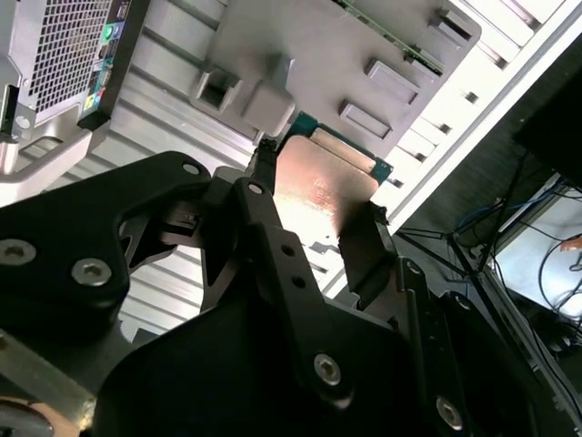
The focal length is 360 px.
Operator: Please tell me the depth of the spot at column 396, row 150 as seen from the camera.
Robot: The depth of the spot at column 396, row 150 is 16 in.
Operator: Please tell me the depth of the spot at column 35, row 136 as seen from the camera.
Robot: The depth of the spot at column 35, row 136 is 11 in.
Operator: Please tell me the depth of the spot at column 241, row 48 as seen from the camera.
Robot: The depth of the spot at column 241, row 48 is 14 in.
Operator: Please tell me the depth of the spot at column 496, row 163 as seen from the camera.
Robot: The depth of the spot at column 496, row 163 is 51 in.
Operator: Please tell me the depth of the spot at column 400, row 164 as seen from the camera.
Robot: The depth of the spot at column 400, row 164 is 16 in.
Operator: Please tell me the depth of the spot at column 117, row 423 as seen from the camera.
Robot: The depth of the spot at column 117, row 423 is 2 in.
